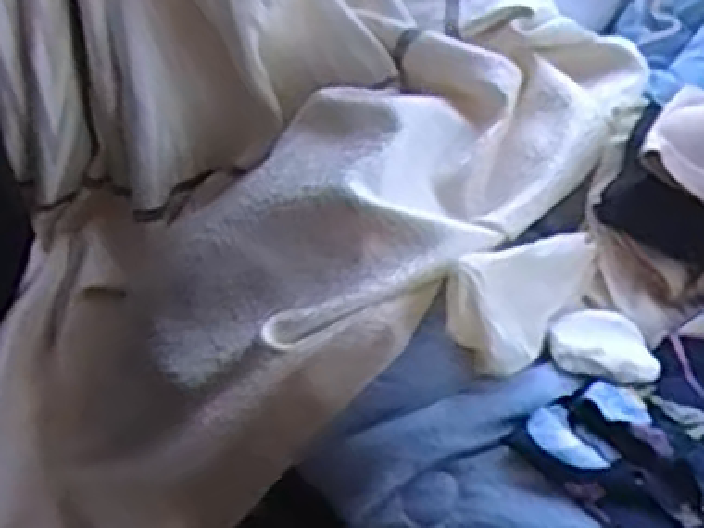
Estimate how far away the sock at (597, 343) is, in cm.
94.9
